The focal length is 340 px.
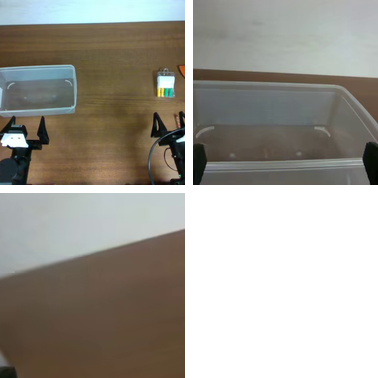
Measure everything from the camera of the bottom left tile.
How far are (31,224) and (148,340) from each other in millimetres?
435

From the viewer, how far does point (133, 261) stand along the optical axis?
23.55 inches

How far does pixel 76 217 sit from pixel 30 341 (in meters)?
0.283

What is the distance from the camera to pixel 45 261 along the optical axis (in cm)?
78.7

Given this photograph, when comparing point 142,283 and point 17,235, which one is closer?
point 142,283

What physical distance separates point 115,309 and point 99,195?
265 millimetres

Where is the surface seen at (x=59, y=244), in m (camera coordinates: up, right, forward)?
(0.088, -0.065, 0.749)

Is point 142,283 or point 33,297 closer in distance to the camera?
point 142,283

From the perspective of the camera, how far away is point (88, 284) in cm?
59.8

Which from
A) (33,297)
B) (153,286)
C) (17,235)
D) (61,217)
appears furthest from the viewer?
(17,235)

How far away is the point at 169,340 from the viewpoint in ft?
1.254

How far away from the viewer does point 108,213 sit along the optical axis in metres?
0.672

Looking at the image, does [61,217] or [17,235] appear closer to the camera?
[61,217]

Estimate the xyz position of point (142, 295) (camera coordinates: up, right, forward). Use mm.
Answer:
(-15, 72, 492)

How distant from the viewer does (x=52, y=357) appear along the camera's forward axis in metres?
0.466

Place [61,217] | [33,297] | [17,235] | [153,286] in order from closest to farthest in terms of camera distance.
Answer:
1. [153,286]
2. [33,297]
3. [61,217]
4. [17,235]

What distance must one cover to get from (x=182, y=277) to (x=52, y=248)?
356mm

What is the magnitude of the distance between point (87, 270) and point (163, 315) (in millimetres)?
256

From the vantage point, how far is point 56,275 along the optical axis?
700 millimetres

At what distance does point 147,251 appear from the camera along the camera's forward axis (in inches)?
24.12

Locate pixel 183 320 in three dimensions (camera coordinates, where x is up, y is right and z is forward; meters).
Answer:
(-0.043, 0.108, 0.399)

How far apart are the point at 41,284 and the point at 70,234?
0.120m

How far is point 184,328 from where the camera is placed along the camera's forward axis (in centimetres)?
38.7
